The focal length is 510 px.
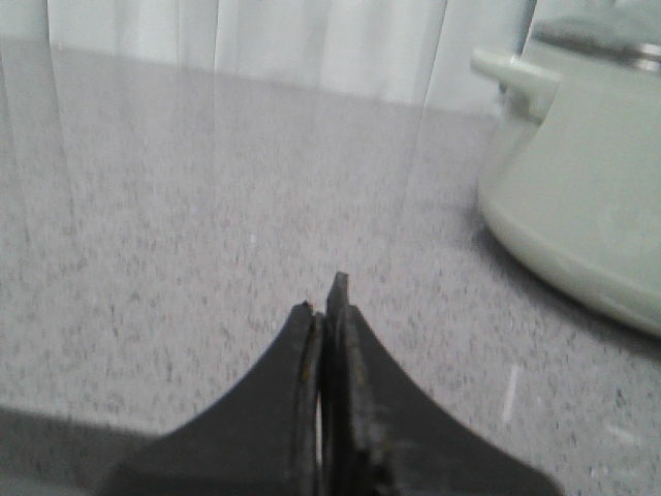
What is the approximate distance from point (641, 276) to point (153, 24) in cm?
72.5

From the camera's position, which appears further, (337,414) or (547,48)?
(547,48)

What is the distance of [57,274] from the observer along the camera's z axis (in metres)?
0.262

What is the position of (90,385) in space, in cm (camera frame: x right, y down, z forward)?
(-9.4, 6.3, 19.9)

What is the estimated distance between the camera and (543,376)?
239 mm

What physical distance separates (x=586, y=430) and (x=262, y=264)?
180 millimetres

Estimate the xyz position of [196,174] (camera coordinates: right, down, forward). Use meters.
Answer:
(-0.108, -0.041, 0.408)

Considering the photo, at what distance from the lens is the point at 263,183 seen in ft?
1.340

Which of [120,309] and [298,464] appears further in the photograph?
[120,309]

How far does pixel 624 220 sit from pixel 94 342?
0.253 metres

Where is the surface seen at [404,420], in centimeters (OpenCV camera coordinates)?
(1.0, 2.8, 7.2)

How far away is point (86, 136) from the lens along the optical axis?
1.475 ft

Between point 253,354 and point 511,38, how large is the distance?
641 mm

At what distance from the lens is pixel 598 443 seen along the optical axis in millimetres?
206

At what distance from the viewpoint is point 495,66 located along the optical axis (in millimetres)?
285

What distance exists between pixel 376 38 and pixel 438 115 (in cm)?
14.1

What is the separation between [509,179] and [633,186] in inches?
2.94

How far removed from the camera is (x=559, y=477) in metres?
0.189

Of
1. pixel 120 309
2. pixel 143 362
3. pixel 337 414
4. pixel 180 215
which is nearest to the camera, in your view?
pixel 337 414

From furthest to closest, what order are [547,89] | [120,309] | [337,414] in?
[547,89] > [120,309] > [337,414]

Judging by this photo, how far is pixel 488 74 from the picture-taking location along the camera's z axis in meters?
0.292

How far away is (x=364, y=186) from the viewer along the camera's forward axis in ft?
1.423

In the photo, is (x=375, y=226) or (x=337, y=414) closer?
(x=337, y=414)
